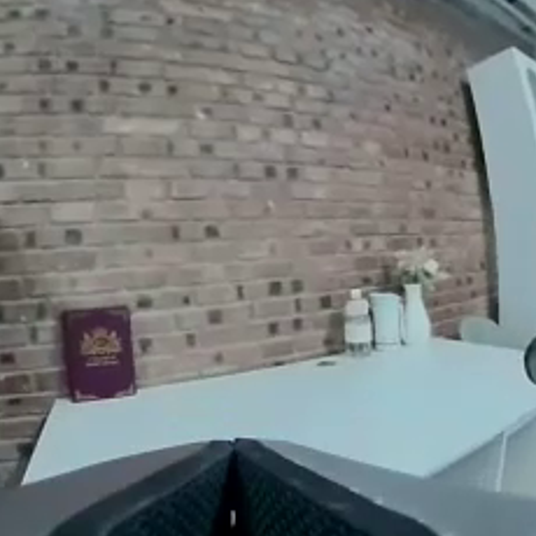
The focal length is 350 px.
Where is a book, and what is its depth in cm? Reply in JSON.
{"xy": [94, 334], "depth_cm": 79.4}
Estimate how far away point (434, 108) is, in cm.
137.5
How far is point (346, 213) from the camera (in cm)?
114.7
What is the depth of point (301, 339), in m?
1.063
